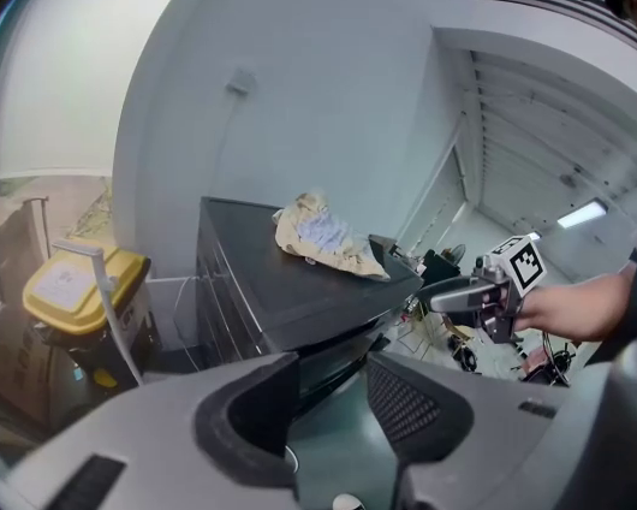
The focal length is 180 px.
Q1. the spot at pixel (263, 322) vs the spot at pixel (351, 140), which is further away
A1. the spot at pixel (351, 140)

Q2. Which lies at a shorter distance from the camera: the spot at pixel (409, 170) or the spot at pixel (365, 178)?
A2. the spot at pixel (365, 178)

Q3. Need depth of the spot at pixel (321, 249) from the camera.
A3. about 38.4 centimetres

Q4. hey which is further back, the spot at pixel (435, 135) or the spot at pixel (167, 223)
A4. the spot at pixel (435, 135)

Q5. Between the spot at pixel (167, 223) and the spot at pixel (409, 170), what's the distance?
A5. about 177.1 centimetres

